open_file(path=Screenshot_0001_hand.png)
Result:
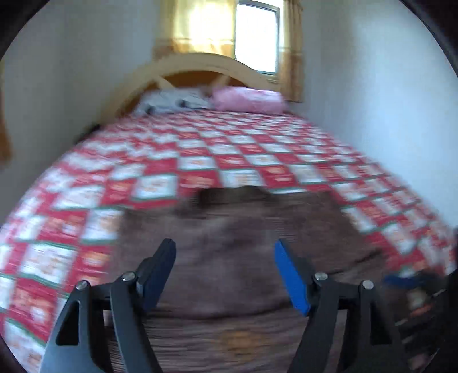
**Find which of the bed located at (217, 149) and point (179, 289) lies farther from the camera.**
bed located at (217, 149)

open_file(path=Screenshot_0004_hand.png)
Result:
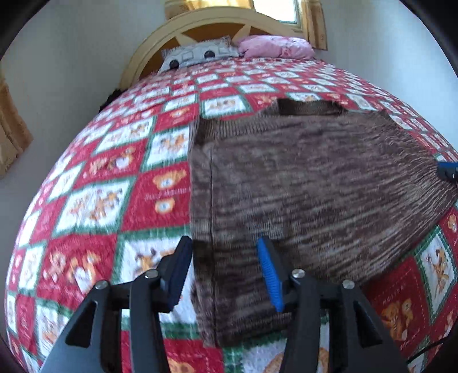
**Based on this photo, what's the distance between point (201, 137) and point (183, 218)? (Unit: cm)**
11.2

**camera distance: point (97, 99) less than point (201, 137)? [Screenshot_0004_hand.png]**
no

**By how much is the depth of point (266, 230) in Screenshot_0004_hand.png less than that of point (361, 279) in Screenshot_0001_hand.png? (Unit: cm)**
4.1

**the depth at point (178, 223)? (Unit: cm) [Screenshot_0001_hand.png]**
26.4

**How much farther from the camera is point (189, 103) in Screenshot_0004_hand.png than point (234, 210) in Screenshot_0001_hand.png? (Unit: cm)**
6.0

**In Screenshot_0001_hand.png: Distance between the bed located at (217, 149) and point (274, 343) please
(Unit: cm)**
52.1

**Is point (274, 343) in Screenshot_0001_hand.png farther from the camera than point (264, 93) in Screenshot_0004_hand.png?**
no

